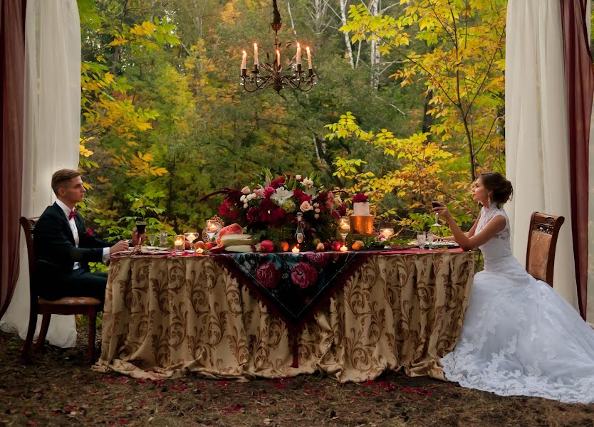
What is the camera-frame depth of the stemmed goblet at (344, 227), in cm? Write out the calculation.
Edge pixels: (343, 216), (345, 240)
True size parallel to the image plane ~ 14.8 cm
Size in the image = sqrt((345 - 343)**2 + (240 - 216)**2) = 24 px
Focal length ~ 560 px
Depth = focal length * true size / size in the image = 560 * 14.8 / 24 = 345.3 cm
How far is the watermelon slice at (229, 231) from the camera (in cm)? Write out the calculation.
Edge pixels: (216, 242), (242, 227)
True size parallel to the image plane ~ 18.4 cm
Size in the image = sqrt((242 - 216)**2 + (242 - 227)**2) = 30 px
Depth = focal length * true size / size in the image = 560 * 18.4 / 30 = 343.5 cm
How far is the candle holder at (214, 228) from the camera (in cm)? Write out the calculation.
Edge pixels: (219, 216), (205, 240)
True size parallel to the image plane ~ 17.7 cm
Size in the image = sqrt((219 - 205)**2 + (240 - 216)**2) = 28 px
Depth = focal length * true size / size in the image = 560 * 17.7 / 28 = 354.0 cm
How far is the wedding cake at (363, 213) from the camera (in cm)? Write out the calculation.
Edge pixels: (362, 192), (362, 234)
True size parallel to the image plane ~ 26.1 cm
Size in the image = 234 - 192 = 42 px
Depth = focal length * true size / size in the image = 560 * 26.1 / 42 = 348.0 cm
